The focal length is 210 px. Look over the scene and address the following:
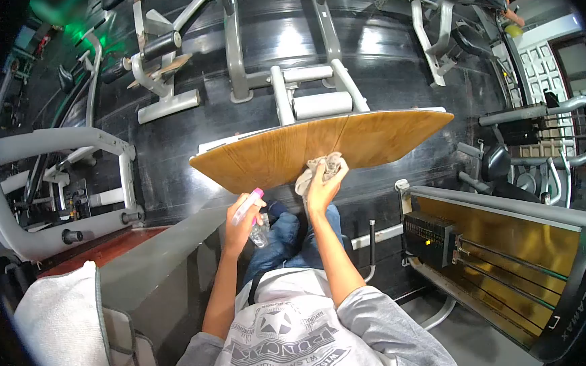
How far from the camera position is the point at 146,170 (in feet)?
3.95

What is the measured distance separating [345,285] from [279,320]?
6.31 inches

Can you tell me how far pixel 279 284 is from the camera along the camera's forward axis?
1.443 ft

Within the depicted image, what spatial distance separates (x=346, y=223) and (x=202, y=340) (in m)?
1.25

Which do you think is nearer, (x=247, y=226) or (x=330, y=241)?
(x=247, y=226)

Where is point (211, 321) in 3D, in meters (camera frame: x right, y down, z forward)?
(-0.168, 0.281, 0.329)

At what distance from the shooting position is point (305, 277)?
1.507 feet

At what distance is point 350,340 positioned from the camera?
0.23 m

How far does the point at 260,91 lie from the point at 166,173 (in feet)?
2.70

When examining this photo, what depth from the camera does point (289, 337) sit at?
260 millimetres

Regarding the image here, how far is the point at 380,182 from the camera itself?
130.2 cm

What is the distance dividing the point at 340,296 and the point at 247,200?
0.27 m

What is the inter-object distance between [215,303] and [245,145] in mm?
319

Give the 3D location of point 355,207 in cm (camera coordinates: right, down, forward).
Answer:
(42.0, 16.6, 134.5)

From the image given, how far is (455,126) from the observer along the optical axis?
1.24 metres

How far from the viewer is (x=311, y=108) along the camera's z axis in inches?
18.28

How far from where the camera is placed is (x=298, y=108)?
465mm

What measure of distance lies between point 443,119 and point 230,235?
1.737 ft

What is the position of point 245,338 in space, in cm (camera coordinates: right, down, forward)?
(-8.1, 25.5, 26.2)
